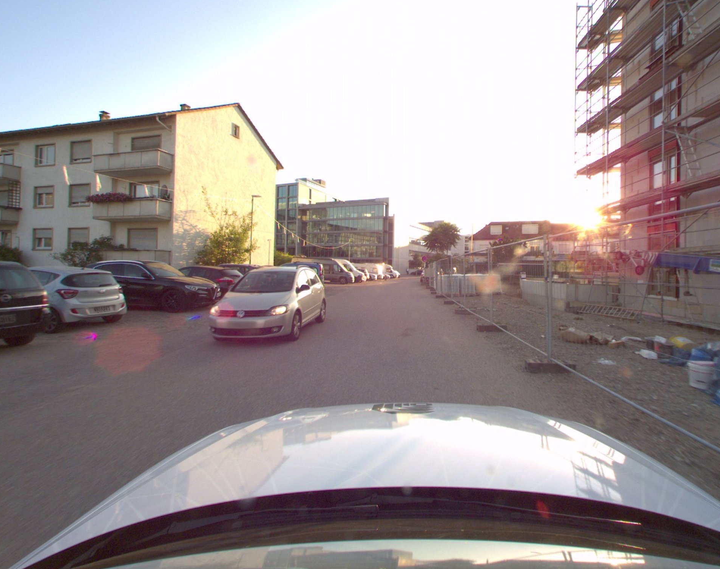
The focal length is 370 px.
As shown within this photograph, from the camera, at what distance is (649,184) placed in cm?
1286

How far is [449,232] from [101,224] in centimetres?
2752

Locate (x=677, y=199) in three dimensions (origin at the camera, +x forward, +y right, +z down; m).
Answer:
(11.36, 10.89, -2.86)

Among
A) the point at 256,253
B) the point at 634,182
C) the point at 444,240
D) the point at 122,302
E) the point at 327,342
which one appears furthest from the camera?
the point at 444,240

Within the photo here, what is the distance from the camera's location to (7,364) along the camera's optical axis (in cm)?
646

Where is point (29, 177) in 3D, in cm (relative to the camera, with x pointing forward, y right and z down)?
(2666, -2178, -712)

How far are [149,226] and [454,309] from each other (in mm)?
19307

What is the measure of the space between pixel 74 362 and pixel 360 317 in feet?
22.2

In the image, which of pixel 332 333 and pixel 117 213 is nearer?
pixel 332 333

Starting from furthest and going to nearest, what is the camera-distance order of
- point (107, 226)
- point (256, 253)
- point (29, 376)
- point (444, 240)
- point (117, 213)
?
point (444, 240), point (256, 253), point (107, 226), point (117, 213), point (29, 376)

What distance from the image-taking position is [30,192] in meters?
26.7

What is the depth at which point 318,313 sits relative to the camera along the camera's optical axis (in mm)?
10055

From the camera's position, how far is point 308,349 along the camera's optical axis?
23.3 ft

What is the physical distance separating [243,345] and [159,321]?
470 centimetres

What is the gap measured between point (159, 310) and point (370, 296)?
35.6 feet

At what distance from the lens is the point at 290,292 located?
27.5 feet

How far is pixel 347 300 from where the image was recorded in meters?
18.3

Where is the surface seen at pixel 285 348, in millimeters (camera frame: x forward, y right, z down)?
(7210, -1357, 1189)

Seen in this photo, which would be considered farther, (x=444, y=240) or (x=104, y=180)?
(x=444, y=240)

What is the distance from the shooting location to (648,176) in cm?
1289

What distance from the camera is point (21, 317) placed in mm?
7143

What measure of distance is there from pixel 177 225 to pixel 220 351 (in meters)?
17.8

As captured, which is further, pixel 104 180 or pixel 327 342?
pixel 104 180
